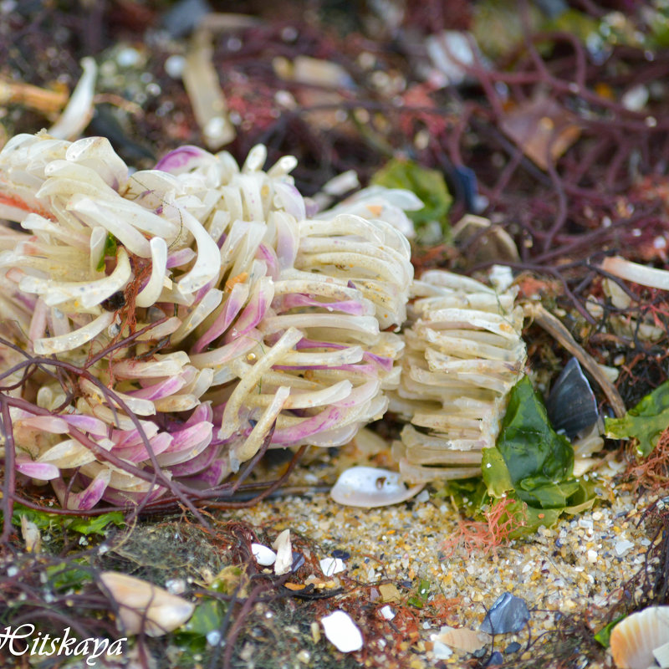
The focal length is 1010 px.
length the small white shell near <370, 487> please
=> about 0.5 inches
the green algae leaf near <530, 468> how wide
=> about 0.7 inches
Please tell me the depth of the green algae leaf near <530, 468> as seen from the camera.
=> about 5.7 inches
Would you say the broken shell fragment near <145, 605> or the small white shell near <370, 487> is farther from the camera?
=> the small white shell
